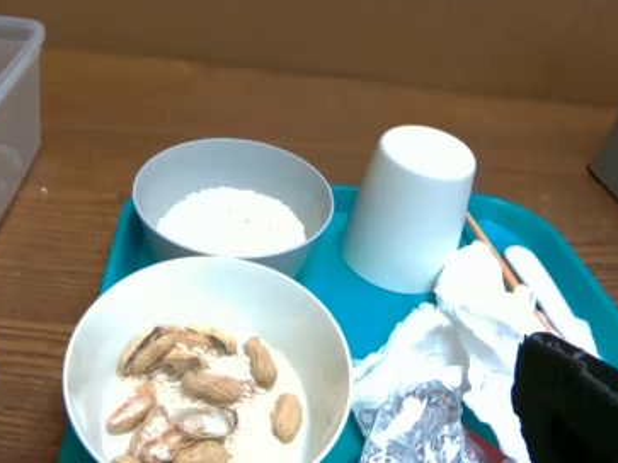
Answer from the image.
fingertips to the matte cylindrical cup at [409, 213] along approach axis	8in
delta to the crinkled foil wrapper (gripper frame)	right by 3in / down by 5in / forward by 3in
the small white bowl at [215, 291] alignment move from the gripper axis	left by 1in / down by 4in
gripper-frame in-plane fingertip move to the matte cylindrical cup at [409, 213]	right by 3in / down by 4in
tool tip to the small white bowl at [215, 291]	8in
